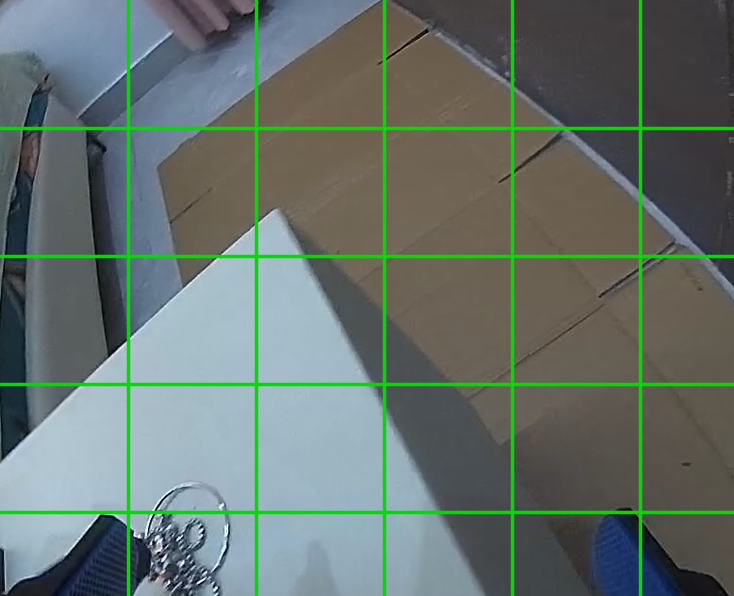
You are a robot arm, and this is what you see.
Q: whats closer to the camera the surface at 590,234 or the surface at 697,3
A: The surface at 697,3
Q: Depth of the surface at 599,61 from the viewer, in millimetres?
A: About 598mm
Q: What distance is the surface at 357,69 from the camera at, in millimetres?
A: About 1157mm
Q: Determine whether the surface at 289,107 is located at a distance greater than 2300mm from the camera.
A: No
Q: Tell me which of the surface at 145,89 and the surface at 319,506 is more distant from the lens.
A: The surface at 145,89
